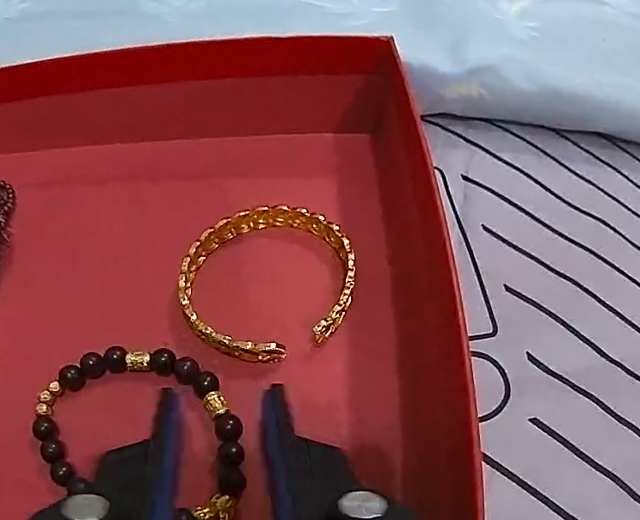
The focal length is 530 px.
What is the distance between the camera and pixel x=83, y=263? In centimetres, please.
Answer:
17.9 centimetres
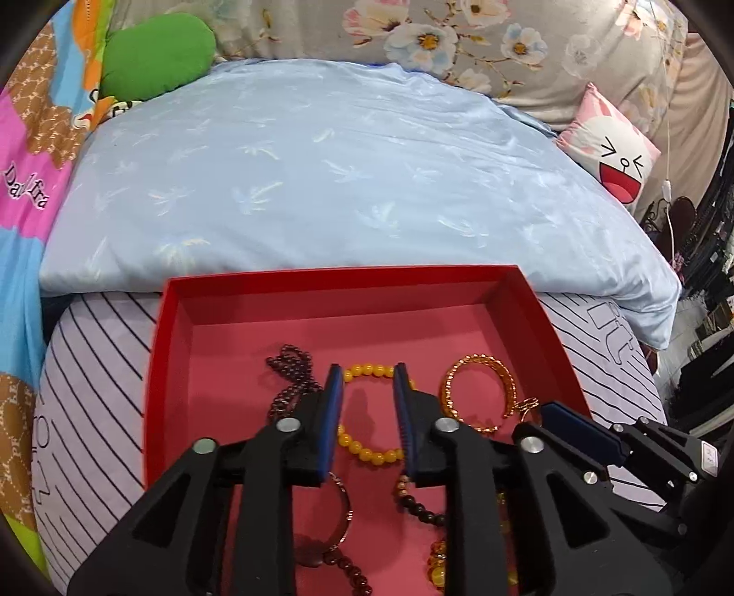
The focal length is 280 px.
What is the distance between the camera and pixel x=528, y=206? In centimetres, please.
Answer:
29.7 centimetres
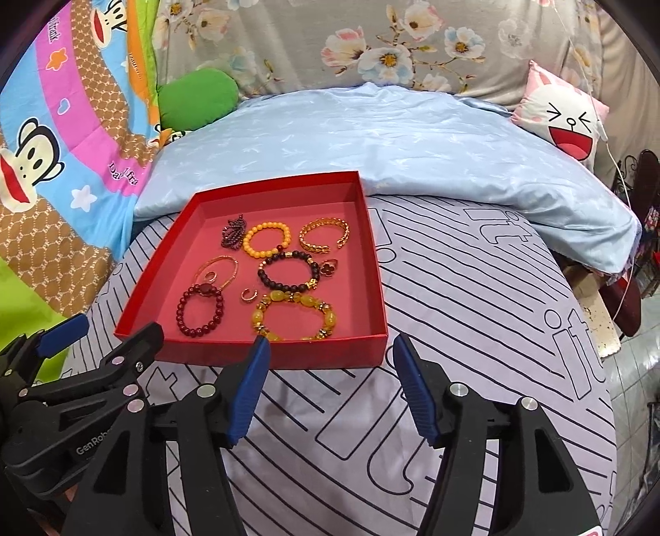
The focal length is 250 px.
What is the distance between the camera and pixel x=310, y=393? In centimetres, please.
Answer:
18.0 centimetres
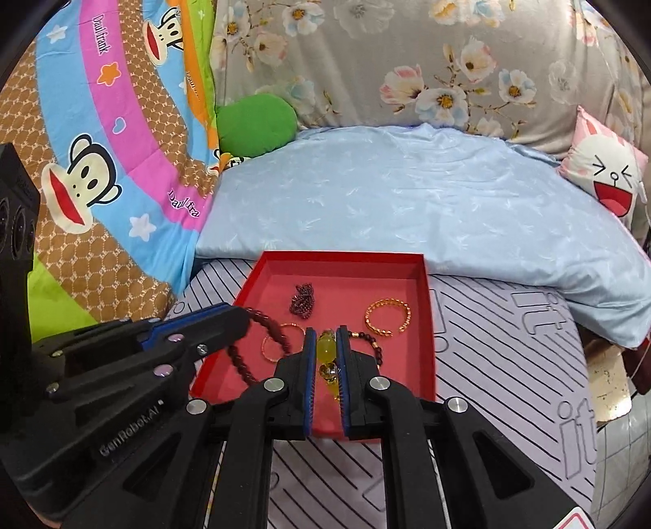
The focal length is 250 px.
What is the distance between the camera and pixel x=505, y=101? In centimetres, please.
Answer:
61.3 centimetres
